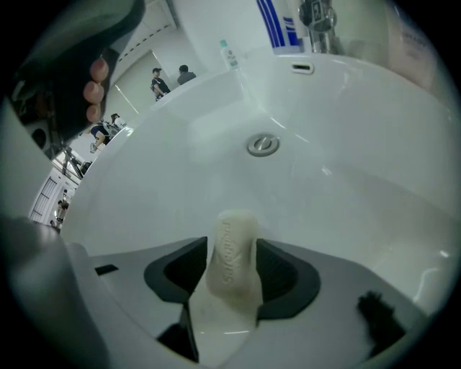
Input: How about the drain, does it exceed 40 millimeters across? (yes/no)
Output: yes
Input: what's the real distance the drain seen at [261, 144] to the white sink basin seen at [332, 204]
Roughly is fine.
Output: Roughly 162 millimeters.
